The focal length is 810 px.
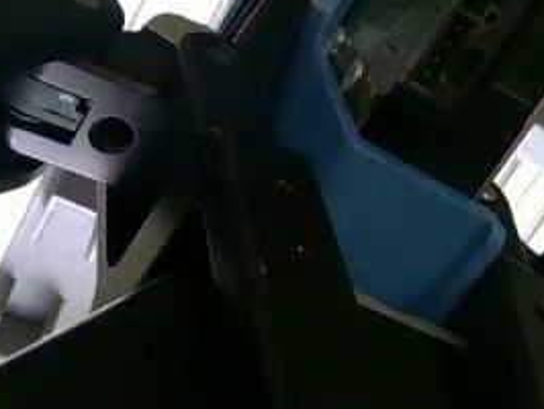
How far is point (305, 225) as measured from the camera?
9.1 cm

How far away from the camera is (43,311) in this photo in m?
0.558

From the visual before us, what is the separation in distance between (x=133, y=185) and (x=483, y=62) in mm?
54

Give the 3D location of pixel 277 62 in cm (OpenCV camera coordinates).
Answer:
(0.1, -2.4, 13.8)

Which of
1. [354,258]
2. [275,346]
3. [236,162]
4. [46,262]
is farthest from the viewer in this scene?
[46,262]

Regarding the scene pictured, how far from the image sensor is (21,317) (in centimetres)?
55.8

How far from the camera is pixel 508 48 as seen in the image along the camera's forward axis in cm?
11.7

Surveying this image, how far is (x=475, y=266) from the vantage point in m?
0.114

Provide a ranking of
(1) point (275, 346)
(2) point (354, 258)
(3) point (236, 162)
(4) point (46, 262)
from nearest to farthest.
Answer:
(1) point (275, 346)
(3) point (236, 162)
(2) point (354, 258)
(4) point (46, 262)

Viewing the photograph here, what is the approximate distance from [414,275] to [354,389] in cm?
4.4

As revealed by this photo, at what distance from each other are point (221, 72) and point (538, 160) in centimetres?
24.3

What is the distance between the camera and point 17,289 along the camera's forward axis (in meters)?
0.548

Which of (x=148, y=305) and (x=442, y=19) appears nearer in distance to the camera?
(x=148, y=305)

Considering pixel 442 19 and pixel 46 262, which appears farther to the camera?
pixel 46 262

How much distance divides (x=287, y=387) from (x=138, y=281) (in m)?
0.035

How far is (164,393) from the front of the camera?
7.6 cm

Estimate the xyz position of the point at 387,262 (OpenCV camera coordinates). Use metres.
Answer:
(0.016, 0.008, 0.115)

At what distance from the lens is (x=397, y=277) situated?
0.116m

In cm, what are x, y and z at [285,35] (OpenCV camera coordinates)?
(0.2, -3.0, 14.0)

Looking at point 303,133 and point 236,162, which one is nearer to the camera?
point 236,162

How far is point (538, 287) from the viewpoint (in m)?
0.109

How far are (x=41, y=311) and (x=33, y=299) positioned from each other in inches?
0.45
